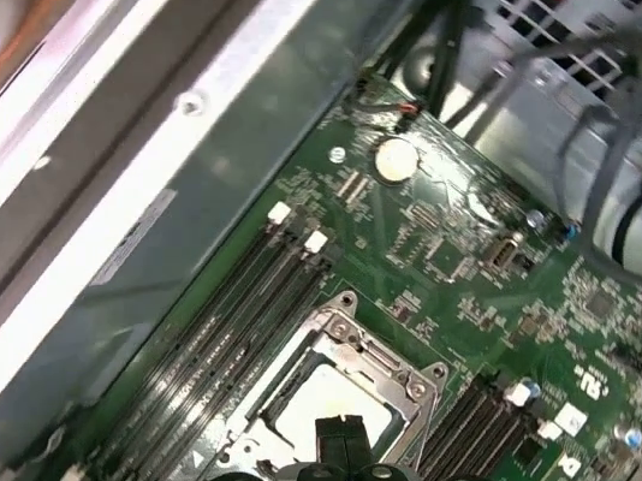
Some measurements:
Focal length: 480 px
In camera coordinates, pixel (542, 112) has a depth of 24.9 cm.
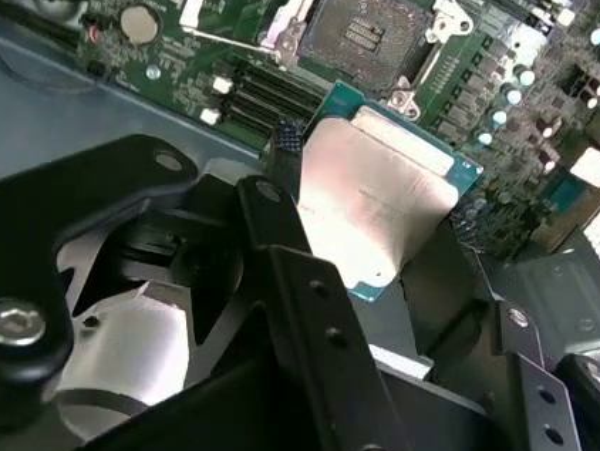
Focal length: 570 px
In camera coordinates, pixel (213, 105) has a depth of 32.3 cm.
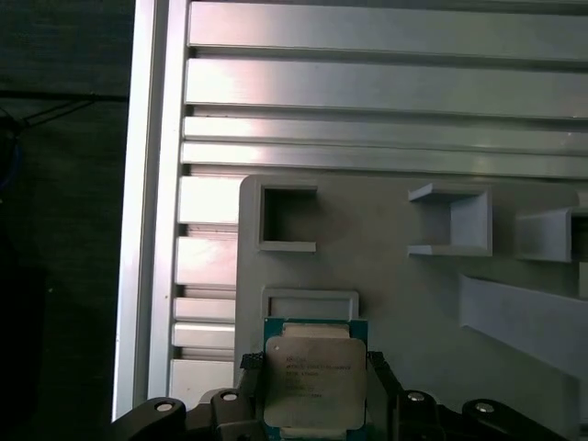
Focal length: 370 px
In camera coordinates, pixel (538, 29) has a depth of 24.2 cm.
